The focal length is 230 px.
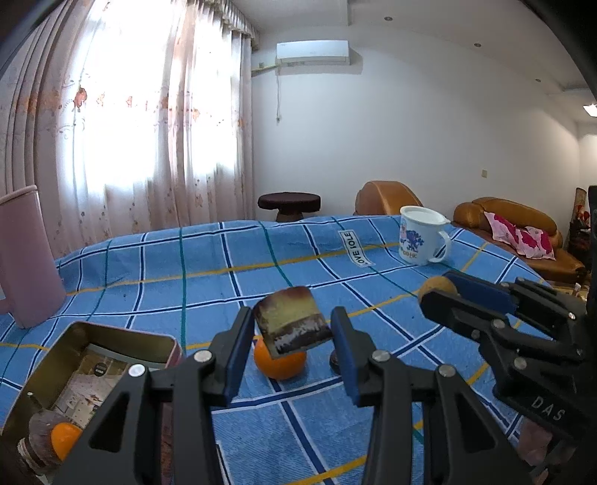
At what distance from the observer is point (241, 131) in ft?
6.728

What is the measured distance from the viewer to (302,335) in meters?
0.097

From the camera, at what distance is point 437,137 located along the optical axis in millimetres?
1952

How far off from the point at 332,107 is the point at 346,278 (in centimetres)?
240.2

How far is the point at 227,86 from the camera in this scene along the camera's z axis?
1621 millimetres

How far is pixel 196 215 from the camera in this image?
1575 millimetres

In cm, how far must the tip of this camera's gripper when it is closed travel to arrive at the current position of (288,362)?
6.8

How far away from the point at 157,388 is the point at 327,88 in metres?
2.718

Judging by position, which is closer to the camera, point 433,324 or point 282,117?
point 433,324

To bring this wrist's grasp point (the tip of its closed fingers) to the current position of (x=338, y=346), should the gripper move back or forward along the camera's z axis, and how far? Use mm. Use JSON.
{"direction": "back", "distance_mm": 37}

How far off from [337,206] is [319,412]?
245.8 centimetres

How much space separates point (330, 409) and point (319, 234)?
316 mm

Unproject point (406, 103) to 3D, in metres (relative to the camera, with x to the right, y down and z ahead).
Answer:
(1.273, -1.675, 1.876)

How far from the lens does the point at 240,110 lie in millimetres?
1928

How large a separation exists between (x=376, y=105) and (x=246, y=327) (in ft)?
8.720

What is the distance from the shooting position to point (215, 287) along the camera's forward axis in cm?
32.1

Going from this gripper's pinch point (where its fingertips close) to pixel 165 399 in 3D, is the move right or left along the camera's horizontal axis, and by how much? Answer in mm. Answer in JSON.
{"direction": "left", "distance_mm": 47}

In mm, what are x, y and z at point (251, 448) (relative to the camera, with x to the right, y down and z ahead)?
(-29, 138, 118)

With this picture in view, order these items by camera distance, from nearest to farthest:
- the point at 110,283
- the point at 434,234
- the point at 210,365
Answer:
the point at 210,365 < the point at 110,283 < the point at 434,234

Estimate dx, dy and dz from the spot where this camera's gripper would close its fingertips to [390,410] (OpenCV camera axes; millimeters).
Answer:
(29, 10, -80)

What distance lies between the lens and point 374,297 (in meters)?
0.299

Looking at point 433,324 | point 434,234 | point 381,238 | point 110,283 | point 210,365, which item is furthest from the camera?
point 381,238

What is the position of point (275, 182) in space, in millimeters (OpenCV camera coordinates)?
(-185, -824, 2486)

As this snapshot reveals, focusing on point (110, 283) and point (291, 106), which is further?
point (291, 106)

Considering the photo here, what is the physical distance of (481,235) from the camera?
163.8 cm

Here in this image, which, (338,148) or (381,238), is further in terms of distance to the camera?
(338,148)

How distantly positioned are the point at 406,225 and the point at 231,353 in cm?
40.0
